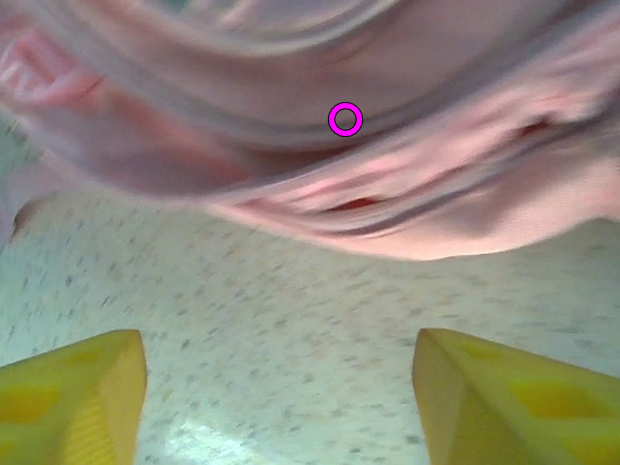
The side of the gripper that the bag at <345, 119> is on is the right.
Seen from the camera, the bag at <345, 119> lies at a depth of 151 millimetres.
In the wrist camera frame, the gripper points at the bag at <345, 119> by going up.
